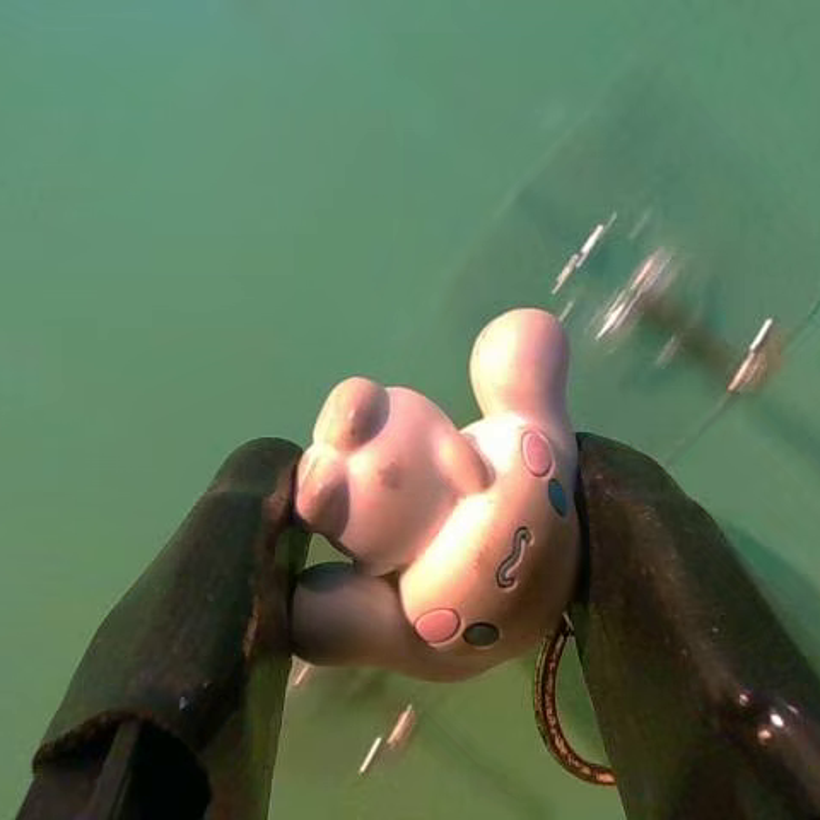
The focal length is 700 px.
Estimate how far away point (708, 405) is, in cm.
12.9
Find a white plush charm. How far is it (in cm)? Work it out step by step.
Pixel: (456, 521)
Edge pixels: (296, 494), (573, 494)
Size in the image = 573 - 296 = 277 px
True size ~ 3.4 cm
Depth = focal length * true size / size in the image = 700 * 3.4 / 277 = 8.6 cm
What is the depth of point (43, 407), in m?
0.128
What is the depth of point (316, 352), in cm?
12.6
